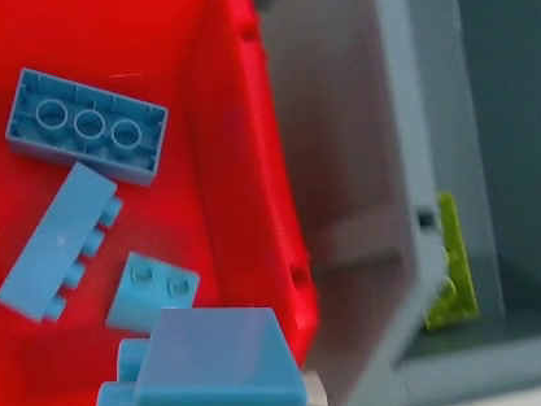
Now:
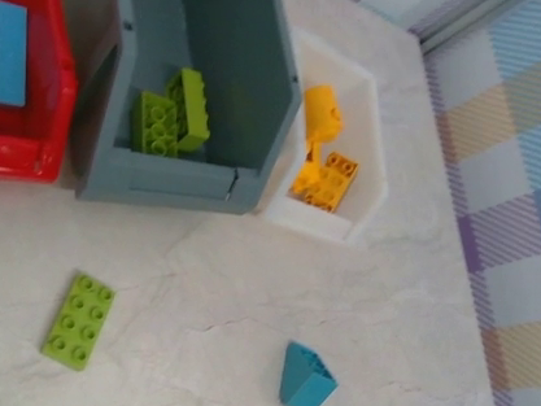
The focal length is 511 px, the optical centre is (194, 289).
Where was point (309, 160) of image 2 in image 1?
out of view
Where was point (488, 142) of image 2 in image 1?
out of view
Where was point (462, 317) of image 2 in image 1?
out of view
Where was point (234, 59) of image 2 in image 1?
out of view
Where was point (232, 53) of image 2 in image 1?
out of view
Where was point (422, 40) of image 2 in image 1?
out of view
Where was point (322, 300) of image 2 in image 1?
out of view
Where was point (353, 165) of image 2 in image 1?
out of view
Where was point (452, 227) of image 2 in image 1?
out of view
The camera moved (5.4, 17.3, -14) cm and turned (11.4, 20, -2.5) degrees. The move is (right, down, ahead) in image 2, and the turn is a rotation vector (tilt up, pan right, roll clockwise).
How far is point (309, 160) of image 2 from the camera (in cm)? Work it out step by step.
Match in image 1: out of view, so can't triangulate
Depth ≈ 51.2 cm
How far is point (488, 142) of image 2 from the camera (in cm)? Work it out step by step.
Match in image 1: out of view, so can't triangulate
Depth ≈ 75.4 cm
